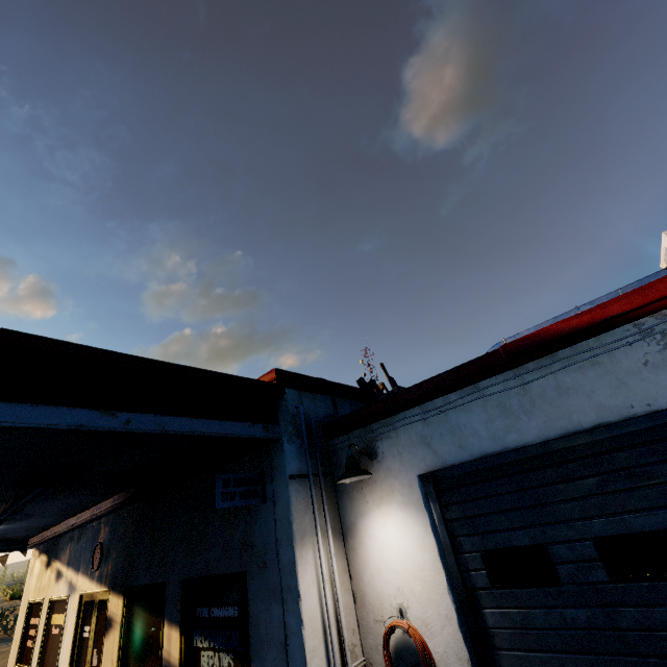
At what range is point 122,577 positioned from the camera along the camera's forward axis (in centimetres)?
674

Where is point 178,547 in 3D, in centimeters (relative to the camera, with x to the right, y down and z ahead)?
(-264, 365, 568)

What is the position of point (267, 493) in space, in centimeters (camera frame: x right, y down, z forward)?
(-91, 220, 459)

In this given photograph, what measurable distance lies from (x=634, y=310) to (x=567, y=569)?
8.29 feet

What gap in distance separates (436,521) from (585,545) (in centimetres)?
145

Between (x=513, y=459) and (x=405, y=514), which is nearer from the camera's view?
(x=513, y=459)

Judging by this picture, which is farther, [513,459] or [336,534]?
[336,534]

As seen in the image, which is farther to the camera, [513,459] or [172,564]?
[172,564]

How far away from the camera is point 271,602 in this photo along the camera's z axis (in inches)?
159

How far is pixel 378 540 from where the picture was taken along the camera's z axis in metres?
4.29

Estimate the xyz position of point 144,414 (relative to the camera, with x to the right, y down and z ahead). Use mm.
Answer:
(-1963, 838, 3461)

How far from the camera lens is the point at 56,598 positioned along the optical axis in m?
8.90

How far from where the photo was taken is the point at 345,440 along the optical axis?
502 cm

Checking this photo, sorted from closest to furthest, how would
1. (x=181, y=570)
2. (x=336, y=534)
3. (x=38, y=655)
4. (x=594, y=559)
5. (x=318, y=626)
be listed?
(x=594, y=559) → (x=318, y=626) → (x=336, y=534) → (x=181, y=570) → (x=38, y=655)

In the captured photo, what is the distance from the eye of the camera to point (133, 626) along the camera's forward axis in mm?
6074

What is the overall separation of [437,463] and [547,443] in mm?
1210

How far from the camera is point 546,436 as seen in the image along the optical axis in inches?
133

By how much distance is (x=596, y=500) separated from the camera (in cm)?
314

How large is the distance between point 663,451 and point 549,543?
1.33 metres

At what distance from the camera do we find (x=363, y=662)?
4.00m

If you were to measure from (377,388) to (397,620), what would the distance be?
12.1 feet

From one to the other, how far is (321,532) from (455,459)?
6.69ft

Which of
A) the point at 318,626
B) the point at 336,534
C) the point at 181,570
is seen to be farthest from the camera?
the point at 181,570
